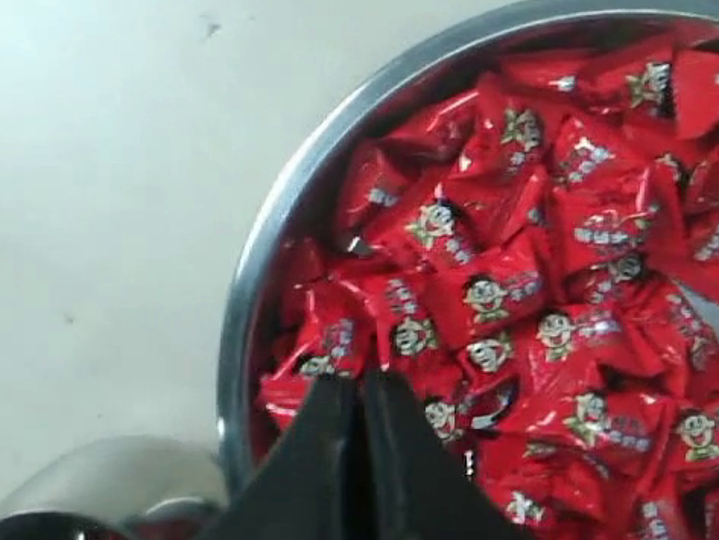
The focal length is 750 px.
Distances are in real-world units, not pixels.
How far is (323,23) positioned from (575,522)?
0.181m

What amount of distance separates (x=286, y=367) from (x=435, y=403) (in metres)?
0.048

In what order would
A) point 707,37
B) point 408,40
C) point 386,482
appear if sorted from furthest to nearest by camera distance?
point 408,40, point 707,37, point 386,482

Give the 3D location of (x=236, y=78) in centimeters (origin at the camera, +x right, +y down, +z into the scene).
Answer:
(-4.2, -6.6, 25.5)

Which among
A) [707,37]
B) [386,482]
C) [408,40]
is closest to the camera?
[386,482]

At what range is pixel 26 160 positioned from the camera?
260mm

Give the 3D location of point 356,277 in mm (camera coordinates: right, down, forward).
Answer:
(-1, 2, 236)

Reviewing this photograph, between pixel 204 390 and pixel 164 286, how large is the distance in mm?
38

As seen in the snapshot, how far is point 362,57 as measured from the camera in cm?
25.2

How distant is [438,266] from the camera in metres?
0.232

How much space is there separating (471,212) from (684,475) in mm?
102

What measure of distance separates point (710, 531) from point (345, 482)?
7.18 inches

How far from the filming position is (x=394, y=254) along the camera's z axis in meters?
0.233

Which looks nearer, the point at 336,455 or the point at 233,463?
the point at 336,455

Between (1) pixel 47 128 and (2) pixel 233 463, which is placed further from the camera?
(1) pixel 47 128

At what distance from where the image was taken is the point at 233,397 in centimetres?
22.0

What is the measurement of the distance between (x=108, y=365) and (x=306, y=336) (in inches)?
3.09

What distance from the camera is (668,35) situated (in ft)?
0.712

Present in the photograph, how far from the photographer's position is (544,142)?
8.96 inches

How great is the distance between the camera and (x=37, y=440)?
26.2 cm

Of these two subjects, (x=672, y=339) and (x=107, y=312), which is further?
(x=107, y=312)

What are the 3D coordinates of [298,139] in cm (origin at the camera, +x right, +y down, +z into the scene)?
(-2.1, -4.5, 25.5)

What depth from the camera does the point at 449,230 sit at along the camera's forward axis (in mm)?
235
